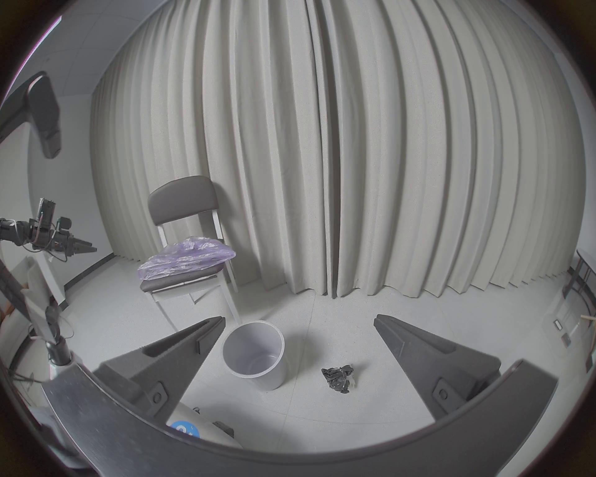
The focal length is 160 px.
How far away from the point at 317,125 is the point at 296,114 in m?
0.152

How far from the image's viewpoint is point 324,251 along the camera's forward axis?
86.2cm

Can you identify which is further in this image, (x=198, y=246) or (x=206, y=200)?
(x=206, y=200)

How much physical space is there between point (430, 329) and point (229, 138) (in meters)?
1.532

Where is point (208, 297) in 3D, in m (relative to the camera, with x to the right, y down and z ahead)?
(-0.650, 0.421, 1.038)

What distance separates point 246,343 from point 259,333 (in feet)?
0.256

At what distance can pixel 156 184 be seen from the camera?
38.87 inches

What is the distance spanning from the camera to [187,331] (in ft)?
0.202

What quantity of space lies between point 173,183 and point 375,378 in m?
1.332

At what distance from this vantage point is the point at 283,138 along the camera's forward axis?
2.222 ft

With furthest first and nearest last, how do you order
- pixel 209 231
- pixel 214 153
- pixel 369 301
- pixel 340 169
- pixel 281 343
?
1. pixel 209 231
2. pixel 369 301
3. pixel 214 153
4. pixel 340 169
5. pixel 281 343

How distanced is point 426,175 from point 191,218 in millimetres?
1458

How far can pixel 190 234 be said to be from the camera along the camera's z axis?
1.077 m

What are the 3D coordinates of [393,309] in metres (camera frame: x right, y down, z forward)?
(0.559, 0.410, 0.810)

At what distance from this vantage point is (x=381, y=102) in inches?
20.43

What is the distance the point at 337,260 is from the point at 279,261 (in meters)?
0.390

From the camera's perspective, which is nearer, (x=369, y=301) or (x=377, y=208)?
(x=377, y=208)

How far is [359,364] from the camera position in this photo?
22.19 inches

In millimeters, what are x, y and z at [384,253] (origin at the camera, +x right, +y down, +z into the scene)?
(477, 77, 816)

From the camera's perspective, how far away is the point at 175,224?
1.094 meters

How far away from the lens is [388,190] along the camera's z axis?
2.221ft

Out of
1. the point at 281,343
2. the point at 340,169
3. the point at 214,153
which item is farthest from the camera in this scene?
the point at 214,153
